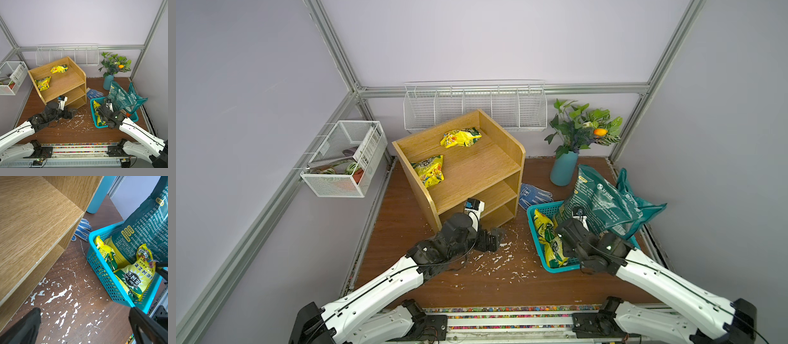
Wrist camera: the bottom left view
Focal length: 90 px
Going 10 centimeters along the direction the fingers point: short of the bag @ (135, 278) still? yes
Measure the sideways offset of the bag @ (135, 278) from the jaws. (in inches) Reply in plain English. Centering the tool tip on the bag @ (135, 278) calls for a sideways translation of 6.2 inches right.
